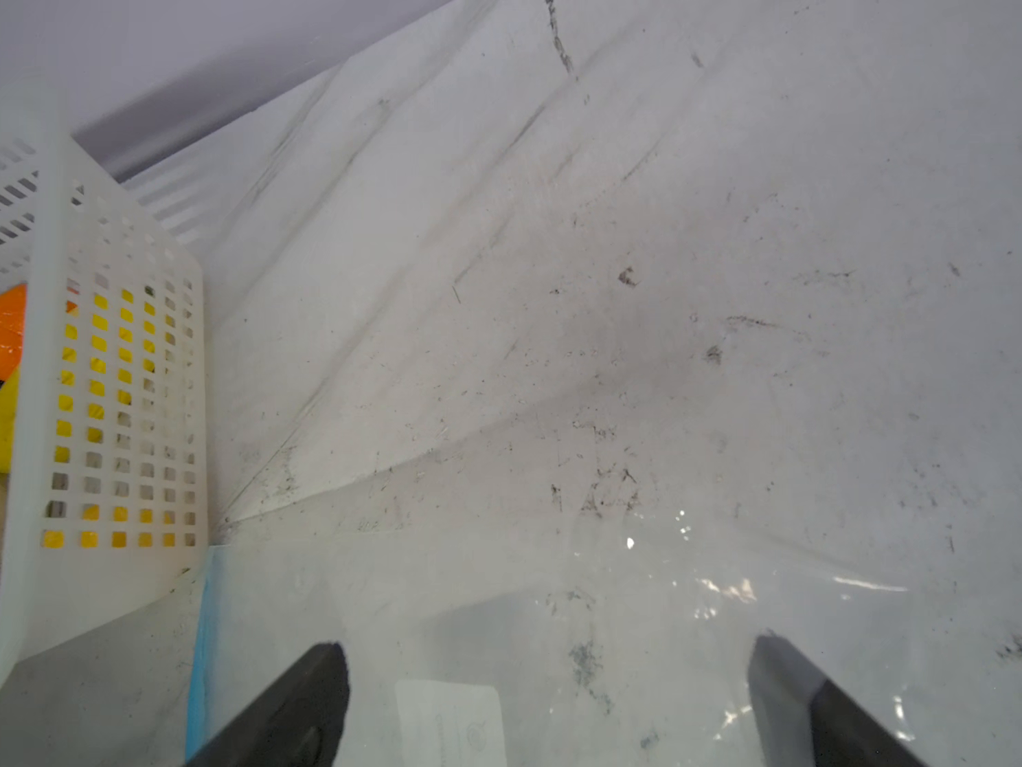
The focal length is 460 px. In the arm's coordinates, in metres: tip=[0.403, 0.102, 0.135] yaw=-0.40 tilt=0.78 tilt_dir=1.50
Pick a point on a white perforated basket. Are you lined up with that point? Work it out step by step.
White perforated basket: at (8, 210)
Spot straight below the gripper: (617, 594)
Gap right in the image ≈ -0.310 m
Gap up in the image ≈ 0.185 m
Image right, in the arm's axes = (cos(yaw), sin(yaw)) = (cos(-0.40), sin(-0.40)) = (0.921, -0.389)
Image up, in the arm's axes = (-sin(yaw), cos(yaw)) = (0.389, 0.921)
Move = gap right × image right + gap up × image up = -0.310 × (0.921, -0.389) + 0.185 × (0.389, 0.921) = (-0.214, 0.291) m
Goal = tip + move = (0.403, 0.102) + (-0.214, 0.291) = (0.189, 0.393) m
Distance to move = √((-0.214)² + 0.291²) = 0.361 m
Lined up (within 0.02 m)? 0.361 ≥ 0.02, so no
